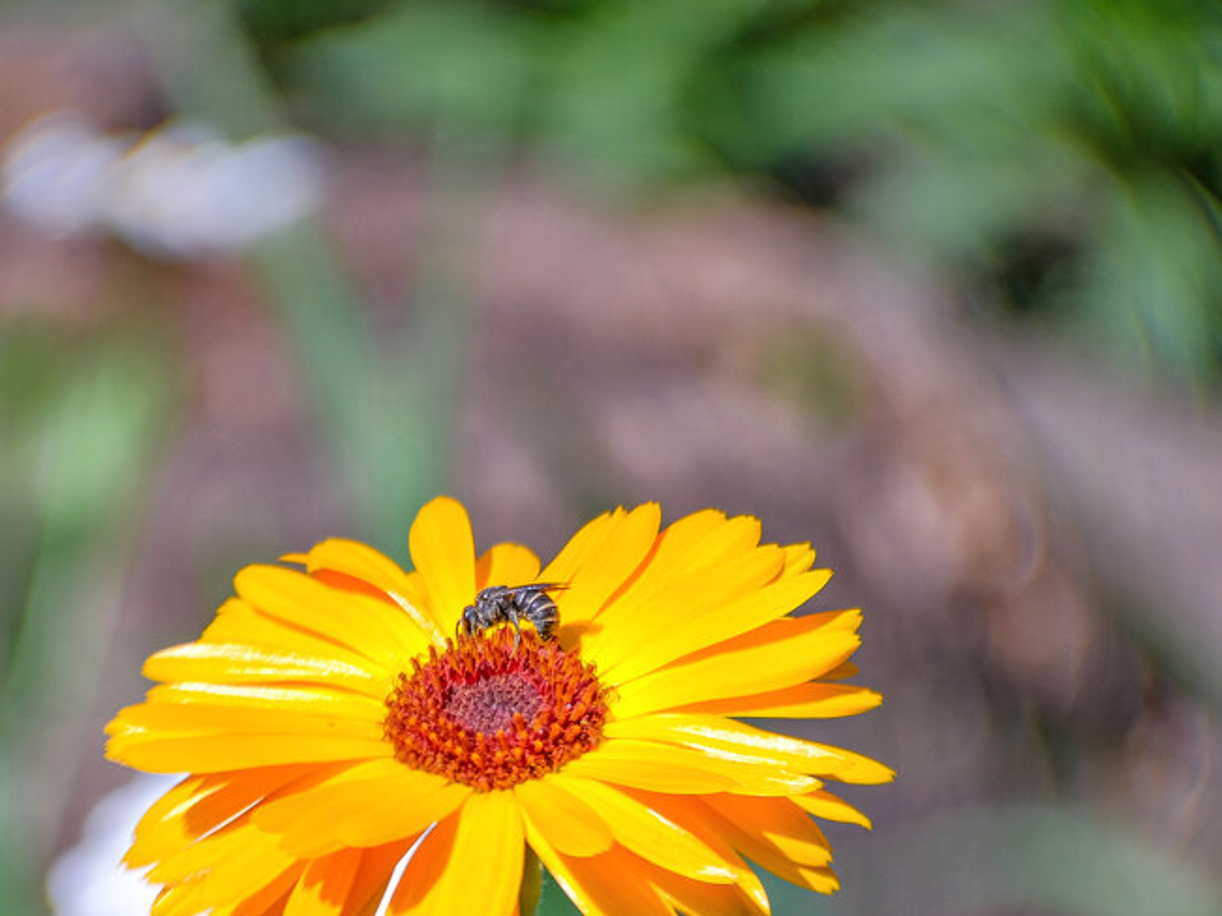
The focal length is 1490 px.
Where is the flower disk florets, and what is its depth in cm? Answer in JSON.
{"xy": [494, 710], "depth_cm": 12.5}
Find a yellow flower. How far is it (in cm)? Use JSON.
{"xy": [492, 755], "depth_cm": 12.1}
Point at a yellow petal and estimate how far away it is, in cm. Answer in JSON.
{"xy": [753, 746], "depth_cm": 11.6}
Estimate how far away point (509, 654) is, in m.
0.129
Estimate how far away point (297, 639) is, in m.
0.134
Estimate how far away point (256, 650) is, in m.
0.132
